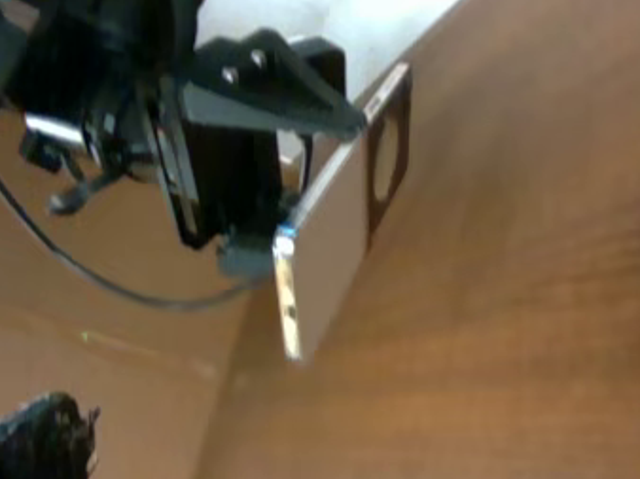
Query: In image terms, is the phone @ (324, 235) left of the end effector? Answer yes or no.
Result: Yes
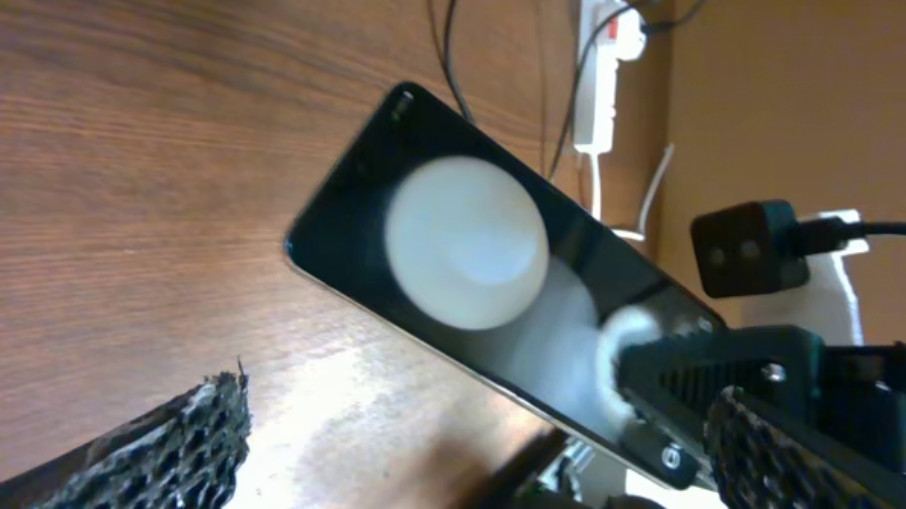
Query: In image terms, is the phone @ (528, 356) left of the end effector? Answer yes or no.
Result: No
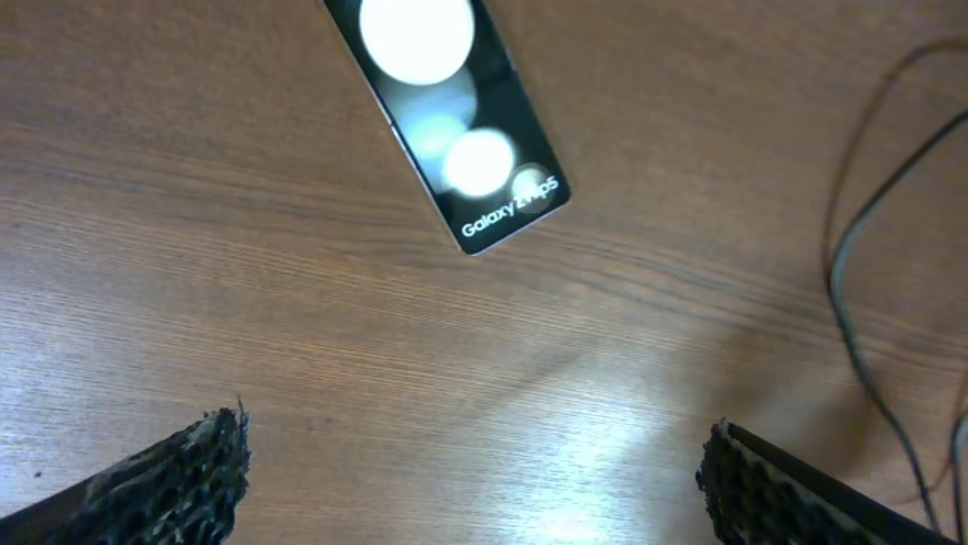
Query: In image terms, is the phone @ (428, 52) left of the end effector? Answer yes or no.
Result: Yes
